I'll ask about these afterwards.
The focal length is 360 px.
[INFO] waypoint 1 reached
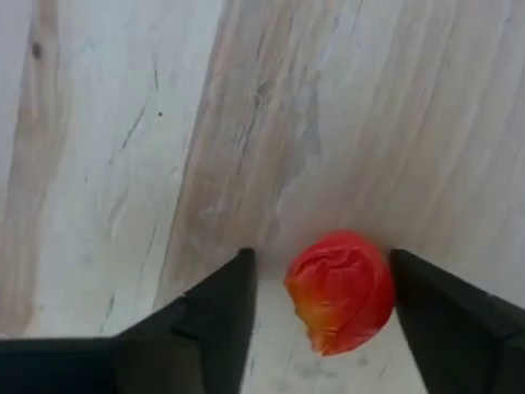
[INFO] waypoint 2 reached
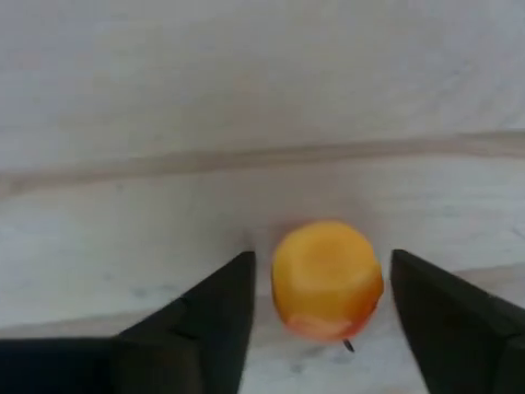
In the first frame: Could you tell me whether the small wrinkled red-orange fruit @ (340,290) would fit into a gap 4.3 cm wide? Yes
